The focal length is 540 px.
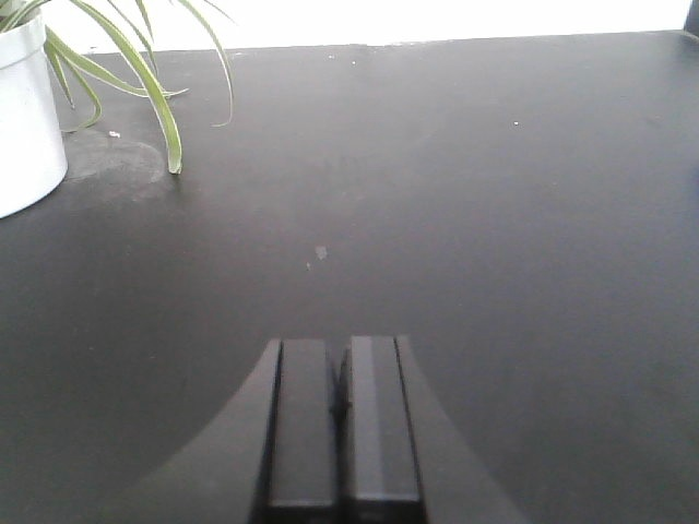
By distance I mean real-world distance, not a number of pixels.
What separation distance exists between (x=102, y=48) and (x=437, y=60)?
1.576 feet

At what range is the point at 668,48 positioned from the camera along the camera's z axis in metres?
0.705

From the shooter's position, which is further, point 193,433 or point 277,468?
point 193,433

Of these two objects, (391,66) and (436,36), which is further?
(436,36)

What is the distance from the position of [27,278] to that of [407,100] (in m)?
0.410

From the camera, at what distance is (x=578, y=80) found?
24.61 inches

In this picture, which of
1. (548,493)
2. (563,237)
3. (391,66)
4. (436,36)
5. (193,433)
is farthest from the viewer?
(436,36)

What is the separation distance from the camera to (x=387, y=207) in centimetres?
42.0

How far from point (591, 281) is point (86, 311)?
318mm

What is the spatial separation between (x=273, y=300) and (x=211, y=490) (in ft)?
0.883

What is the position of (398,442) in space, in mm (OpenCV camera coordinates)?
(9, 32, 85)

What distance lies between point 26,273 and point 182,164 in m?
0.168

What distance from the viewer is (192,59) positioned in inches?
29.08

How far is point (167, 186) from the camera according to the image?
0.459 m

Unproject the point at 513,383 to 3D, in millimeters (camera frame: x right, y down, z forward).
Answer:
(90, 75, 280)

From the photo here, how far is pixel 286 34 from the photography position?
769 mm

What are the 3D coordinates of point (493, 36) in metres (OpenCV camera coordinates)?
(0.219, -0.290, 0.774)

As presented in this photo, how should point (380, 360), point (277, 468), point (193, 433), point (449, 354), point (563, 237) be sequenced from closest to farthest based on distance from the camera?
point (277, 468), point (380, 360), point (193, 433), point (449, 354), point (563, 237)

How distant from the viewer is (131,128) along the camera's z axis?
55.8 cm

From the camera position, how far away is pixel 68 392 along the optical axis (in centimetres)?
28.6

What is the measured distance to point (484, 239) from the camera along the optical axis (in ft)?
1.254

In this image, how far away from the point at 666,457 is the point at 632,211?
0.696ft

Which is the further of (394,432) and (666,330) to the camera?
(666,330)
